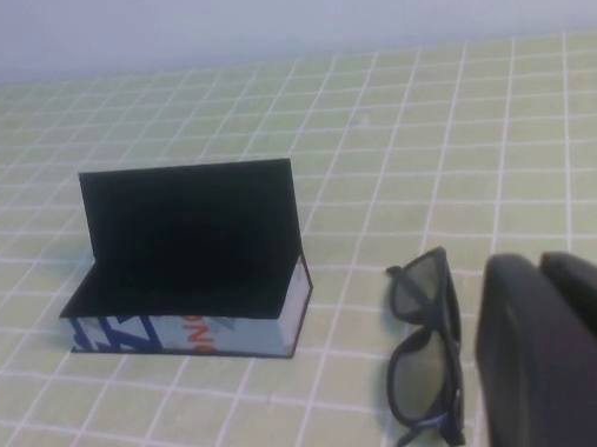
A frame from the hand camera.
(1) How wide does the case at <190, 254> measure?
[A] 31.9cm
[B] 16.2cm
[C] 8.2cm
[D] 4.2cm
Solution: [B]
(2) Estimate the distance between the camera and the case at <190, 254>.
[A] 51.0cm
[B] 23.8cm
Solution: [A]
